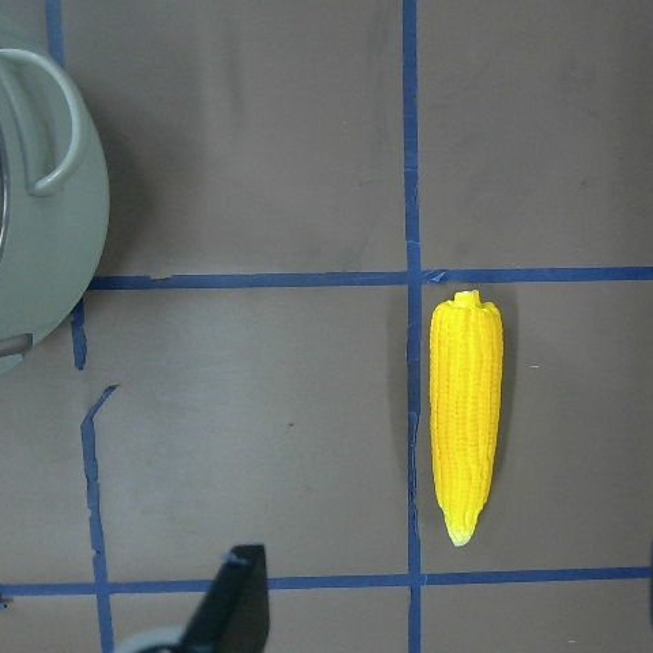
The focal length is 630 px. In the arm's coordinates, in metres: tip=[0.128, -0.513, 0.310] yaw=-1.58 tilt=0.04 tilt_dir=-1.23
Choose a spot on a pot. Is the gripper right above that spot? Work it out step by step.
Pot: at (38, 166)
Where the gripper would land: (411, 368)
Gap right in the image ~ -0.198 m
Gap up in the image ~ 0.132 m
Image right, in the arm's axes = (cos(yaw), sin(yaw)) = (cos(-1.58), sin(-1.58)) = (-0.009, -1.000)
Image up, in the arm's axes = (-sin(yaw), cos(yaw)) = (1.000, -0.009)
Move = gap right * image right + gap up * image up = -0.198 * (-0.009, -1.000) + 0.132 * (1.000, -0.009) = (0.134, 0.197) m
Target = tip + move = (0.128, -0.513) + (0.134, 0.197) = (0.262, -0.316) m
Distance to move = sqrt(0.134**2 + 0.197**2) = 0.238 m
Lined up (within 0.02 m)? 0.238 >= 0.02, so no
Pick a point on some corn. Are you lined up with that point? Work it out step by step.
Corn: at (467, 325)
Where the gripper would land: (411, 368)
Gap right in the image ~ 0.037 m
Gap up in the image ~ 0.035 m
Image right, in the arm's axes = (cos(yaw), sin(yaw)) = (cos(-1.58), sin(-1.58)) = (-0.009, -1.000)
Image up, in the arm's axes = (-sin(yaw), cos(yaw)) = (1.000, -0.009)
Move = gap right * image right + gap up * image up = 0.037 * (-0.009, -1.000) + 0.035 * (1.000, -0.009) = (0.035, -0.037) m
Target = tip + move = (0.128, -0.513) + (0.035, -0.037) = (0.163, -0.550) m
Distance to move = sqrt(0.035**2 + (-0.037)**2) = 0.051 m
Lined up (within 0.02 m)? 0.051 >= 0.02, so no
